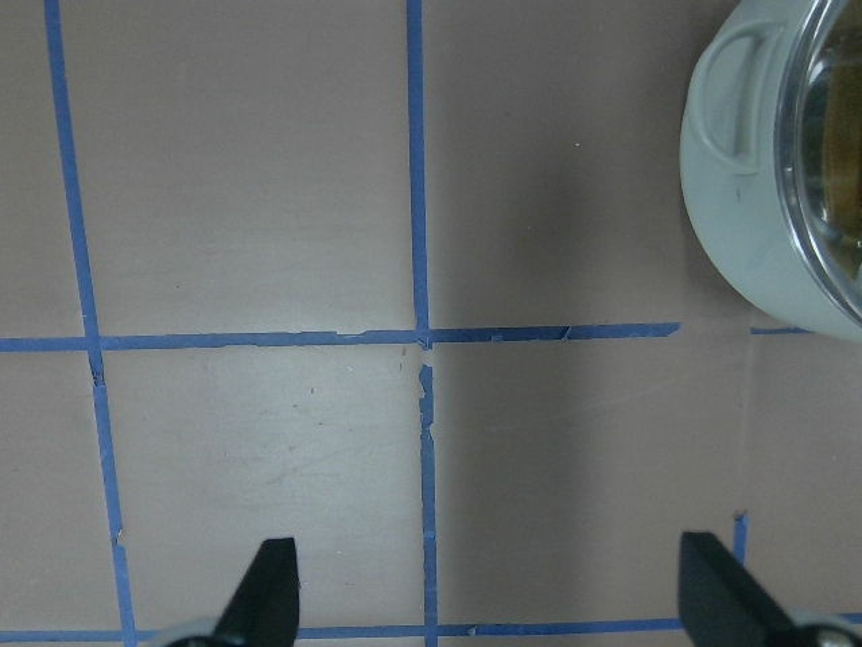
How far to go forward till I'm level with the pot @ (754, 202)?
approx. 188 mm
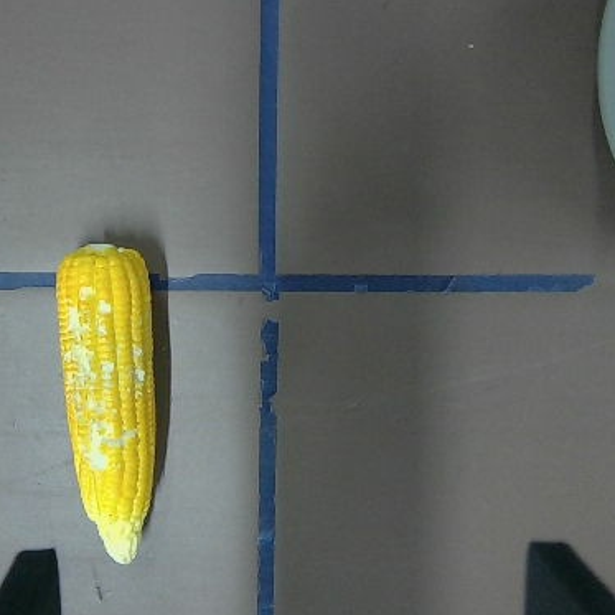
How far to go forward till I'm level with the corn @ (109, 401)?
approx. 239 mm
